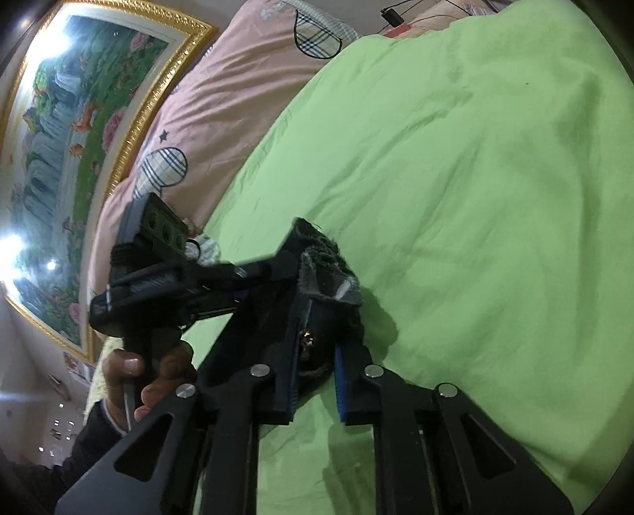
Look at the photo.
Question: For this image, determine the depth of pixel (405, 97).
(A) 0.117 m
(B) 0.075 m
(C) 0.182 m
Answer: (C) 0.182 m

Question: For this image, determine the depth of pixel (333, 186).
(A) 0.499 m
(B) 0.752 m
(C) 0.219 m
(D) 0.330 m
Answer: (C) 0.219 m

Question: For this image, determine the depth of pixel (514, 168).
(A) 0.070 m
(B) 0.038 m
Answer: (A) 0.070 m

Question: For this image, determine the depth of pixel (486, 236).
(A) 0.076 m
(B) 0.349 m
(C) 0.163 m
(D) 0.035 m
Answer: (A) 0.076 m

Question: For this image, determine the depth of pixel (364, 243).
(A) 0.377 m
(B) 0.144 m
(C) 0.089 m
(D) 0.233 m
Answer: (B) 0.144 m

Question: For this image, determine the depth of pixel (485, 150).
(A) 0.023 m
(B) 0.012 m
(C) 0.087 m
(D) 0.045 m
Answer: (C) 0.087 m

